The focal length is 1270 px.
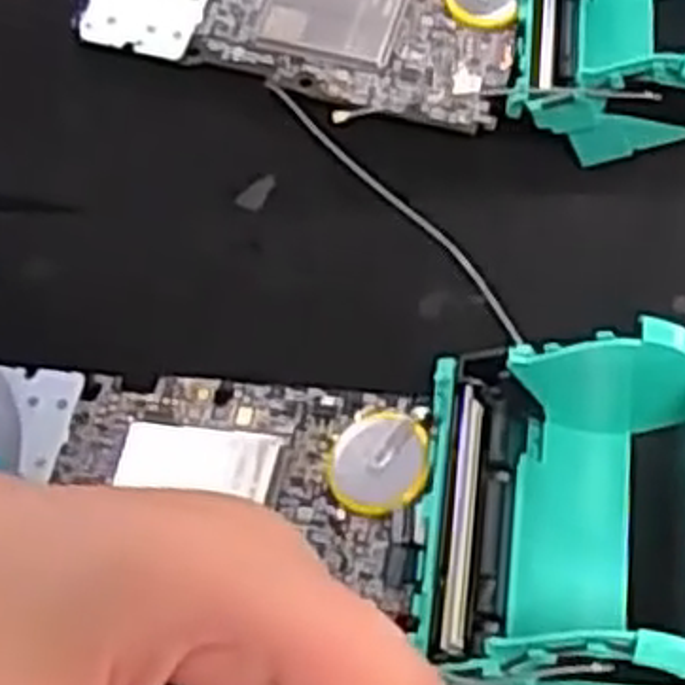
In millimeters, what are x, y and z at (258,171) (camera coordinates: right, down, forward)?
(-24, -50, 371)

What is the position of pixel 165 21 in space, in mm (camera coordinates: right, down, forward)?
(-54, -98, 392)

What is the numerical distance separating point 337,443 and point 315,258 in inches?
2.27

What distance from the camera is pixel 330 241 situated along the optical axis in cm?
32.8

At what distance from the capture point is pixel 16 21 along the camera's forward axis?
395mm

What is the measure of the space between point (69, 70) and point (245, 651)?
242 millimetres

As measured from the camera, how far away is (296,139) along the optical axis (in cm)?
37.3

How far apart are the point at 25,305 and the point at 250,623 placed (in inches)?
6.27

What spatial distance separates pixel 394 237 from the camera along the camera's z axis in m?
0.324

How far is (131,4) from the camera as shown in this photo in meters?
0.398

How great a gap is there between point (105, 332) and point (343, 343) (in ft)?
0.209

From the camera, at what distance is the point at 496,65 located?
1.244ft

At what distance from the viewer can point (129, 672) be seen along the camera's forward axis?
0.200m

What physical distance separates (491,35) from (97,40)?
12.0 centimetres

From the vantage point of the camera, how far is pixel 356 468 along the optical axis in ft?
0.938

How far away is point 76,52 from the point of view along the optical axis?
1.288ft

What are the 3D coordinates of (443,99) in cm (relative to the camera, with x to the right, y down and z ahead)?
(3.0, -7.2, 37.3)
